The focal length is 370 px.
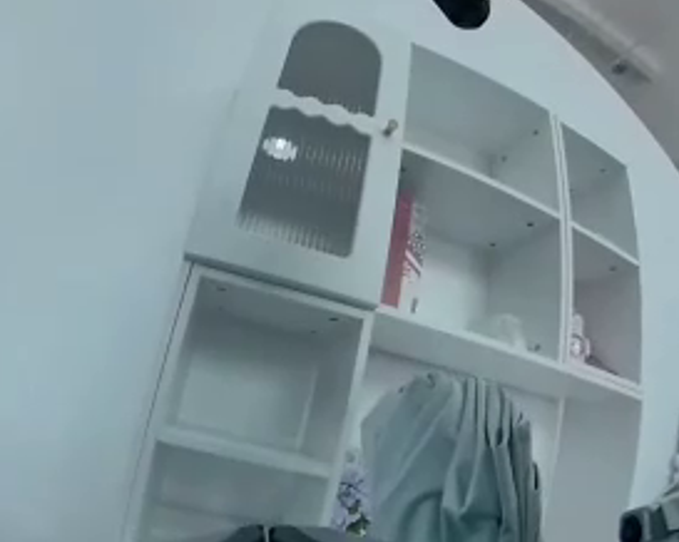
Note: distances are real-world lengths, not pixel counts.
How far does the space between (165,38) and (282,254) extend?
0.827 meters

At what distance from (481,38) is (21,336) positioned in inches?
66.53

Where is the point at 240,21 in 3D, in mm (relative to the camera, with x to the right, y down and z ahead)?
(-255, -739, 1005)

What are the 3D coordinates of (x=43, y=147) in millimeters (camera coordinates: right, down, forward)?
(-677, -328, 723)

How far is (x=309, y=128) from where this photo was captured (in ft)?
2.082

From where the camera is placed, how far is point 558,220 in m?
0.794

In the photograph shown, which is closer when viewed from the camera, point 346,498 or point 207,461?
point 346,498

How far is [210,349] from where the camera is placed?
0.698 metres

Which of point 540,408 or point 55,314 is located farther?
point 540,408

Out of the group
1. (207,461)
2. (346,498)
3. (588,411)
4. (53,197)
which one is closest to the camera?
(346,498)

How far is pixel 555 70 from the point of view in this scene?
4.670 feet

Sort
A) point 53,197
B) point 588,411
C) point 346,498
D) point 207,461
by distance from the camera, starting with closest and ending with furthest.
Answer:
1. point 346,498
2. point 207,461
3. point 53,197
4. point 588,411

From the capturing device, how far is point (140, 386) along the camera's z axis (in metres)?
0.631

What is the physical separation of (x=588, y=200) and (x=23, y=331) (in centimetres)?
145.6

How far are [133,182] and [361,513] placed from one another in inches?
31.50

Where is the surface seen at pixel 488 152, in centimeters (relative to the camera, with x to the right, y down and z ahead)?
(42.3, -33.8, 107.1)

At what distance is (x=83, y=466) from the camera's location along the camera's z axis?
543 mm

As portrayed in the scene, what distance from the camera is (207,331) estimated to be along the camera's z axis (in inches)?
27.83

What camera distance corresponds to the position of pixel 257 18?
1026 millimetres

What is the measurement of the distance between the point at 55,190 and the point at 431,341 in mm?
855

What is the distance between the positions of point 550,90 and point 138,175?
1.447 m

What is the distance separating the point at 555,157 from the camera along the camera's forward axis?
85.8cm

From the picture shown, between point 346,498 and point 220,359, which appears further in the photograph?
point 220,359
